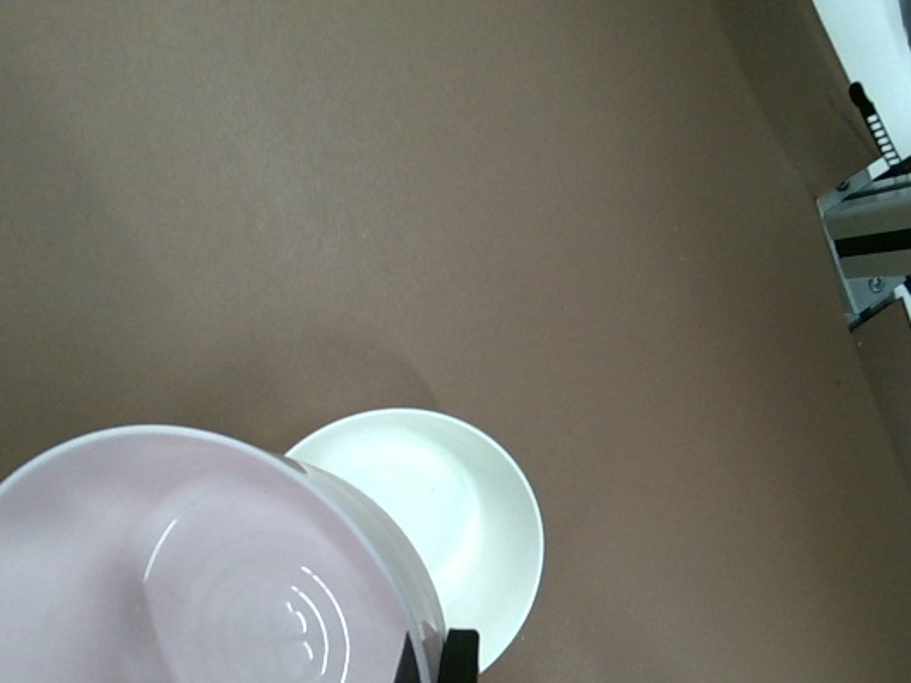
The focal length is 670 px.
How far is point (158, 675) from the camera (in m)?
0.184
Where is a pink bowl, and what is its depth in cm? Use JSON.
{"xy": [170, 617], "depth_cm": 18.7}
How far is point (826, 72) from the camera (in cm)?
33.6
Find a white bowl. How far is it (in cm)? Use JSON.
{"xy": [463, 522], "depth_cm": 28.8}
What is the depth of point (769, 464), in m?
0.360
